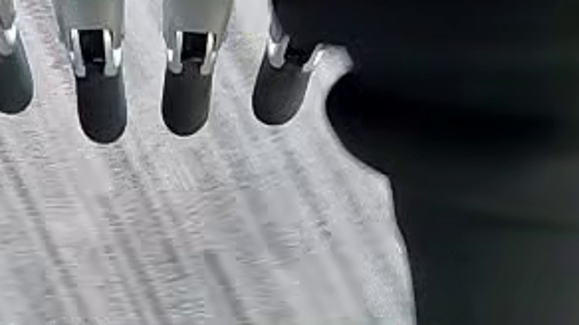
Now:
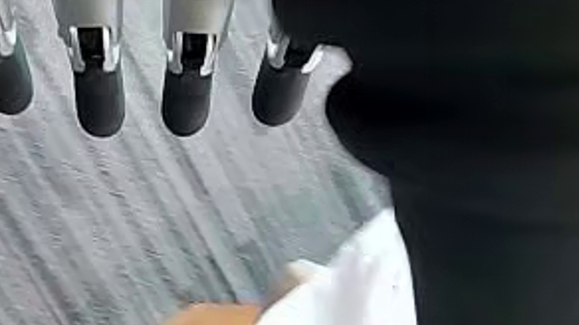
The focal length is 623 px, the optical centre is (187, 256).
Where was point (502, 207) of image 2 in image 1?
on the gripper
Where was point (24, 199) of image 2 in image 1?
[233, 264]
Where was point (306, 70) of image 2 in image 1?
on the gripper
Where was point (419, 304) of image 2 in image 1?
on the gripper
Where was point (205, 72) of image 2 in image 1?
on the gripper
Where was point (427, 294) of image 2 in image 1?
on the gripper
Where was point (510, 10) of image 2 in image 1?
on the gripper
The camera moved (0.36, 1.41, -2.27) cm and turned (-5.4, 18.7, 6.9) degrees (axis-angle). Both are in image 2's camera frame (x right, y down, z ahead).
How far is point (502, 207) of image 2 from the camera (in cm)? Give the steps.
In image 1: it moves with the camera, so can't triangulate
Estimated depth ≈ 6.1 cm
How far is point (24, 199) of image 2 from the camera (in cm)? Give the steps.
In image 1: (233, 264)
Lens distortion: small
With the camera's turn undone = (233, 264) rotated by (5.4, -18.7, -6.9) degrees = (23, 211)
Disparity in y = 211 − 199 = 12 px
Pixels from centre = 211 − 256 = -45 px
Depth = (focal length × move down − pixels from centre × move ahead) ÷ disparity = (623 × 1.41 − (-45) × (-2.27)) ÷ 12 = (878.43 − 102.15) ÷ 12 = 776.28 ÷ 12 = 64.7 cm
